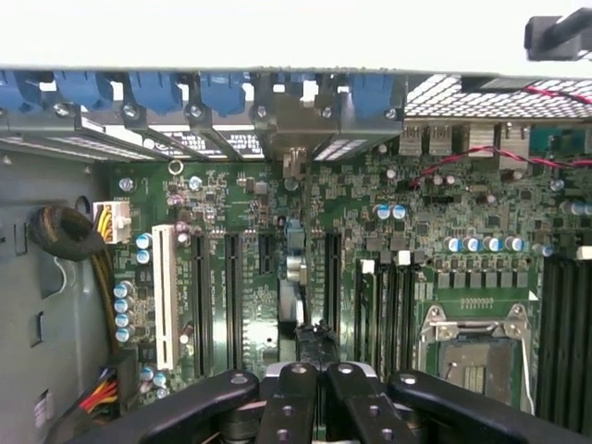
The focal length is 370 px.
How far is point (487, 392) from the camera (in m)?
0.239
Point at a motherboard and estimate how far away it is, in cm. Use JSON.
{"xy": [418, 264], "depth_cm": 21.9}
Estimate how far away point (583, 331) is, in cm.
23.9
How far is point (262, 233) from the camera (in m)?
0.225
